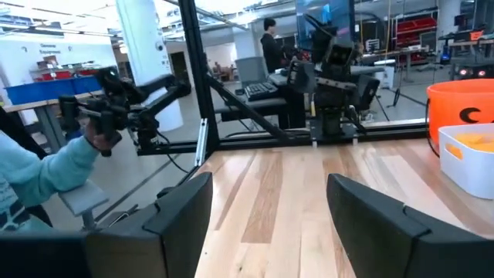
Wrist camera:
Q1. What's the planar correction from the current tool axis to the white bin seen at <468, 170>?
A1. 13.4 in right, 5.0 in down

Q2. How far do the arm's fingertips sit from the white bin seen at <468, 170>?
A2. 17.6 in

